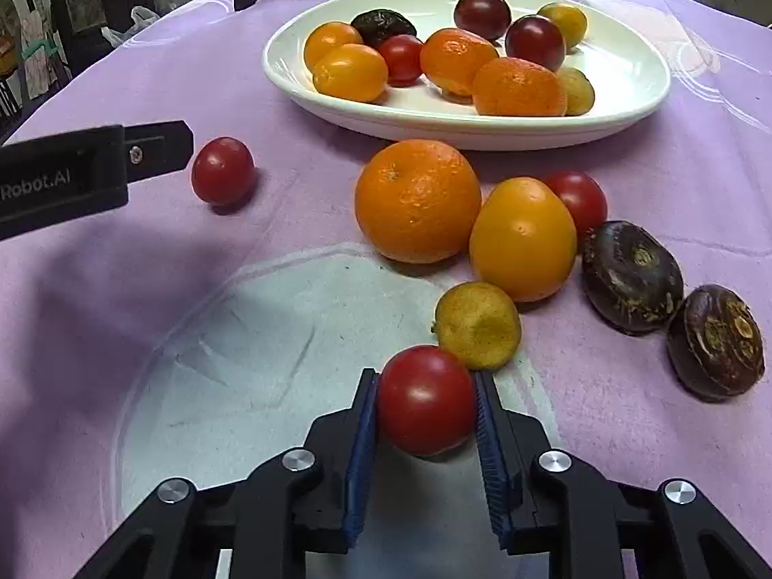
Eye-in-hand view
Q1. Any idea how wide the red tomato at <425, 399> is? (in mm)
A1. It's about 27 mm across.

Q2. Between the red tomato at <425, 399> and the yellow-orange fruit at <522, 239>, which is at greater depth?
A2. The yellow-orange fruit, by depth.

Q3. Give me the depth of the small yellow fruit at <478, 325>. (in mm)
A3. The camera is 120 mm from the small yellow fruit at <478, 325>.

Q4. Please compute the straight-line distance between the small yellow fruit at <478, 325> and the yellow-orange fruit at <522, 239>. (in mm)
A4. 30 mm or so.

